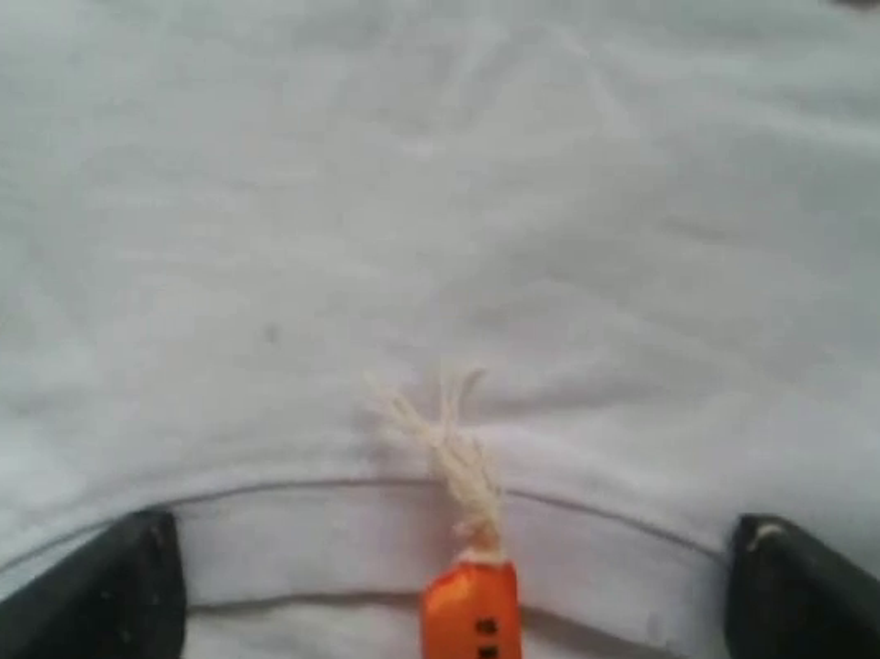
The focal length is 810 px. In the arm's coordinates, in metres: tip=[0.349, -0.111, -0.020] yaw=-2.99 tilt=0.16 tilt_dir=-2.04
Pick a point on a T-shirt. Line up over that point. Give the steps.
T-shirt: at (691, 217)
Going straight down, the gripper lands at: (463, 574)
Offset right in the image ≈ 0.028 m
Offset up in the image ≈ 0.052 m
Image right, in the arm's axes = (cos(yaw), sin(yaw)) = (cos(-2.99), sin(-2.99)) = (-0.989, -0.151)
Image up, in the arm's axes = (-sin(yaw), cos(yaw)) = (0.151, -0.989)
Move = offset right · image right + offset up · image up = 0.028 · (-0.989, -0.151) + 0.052 · (0.151, -0.989) = (-0.020, -0.056) m
Goal = tip + move = (0.349, -0.111) + (-0.020, -0.056) = (0.329, -0.167) m
Distance to move = √((-0.020)² + (-0.056)²) = 0.059 m
Already lined up (within 0.02 m)? 0.059 ≥ 0.02, so no
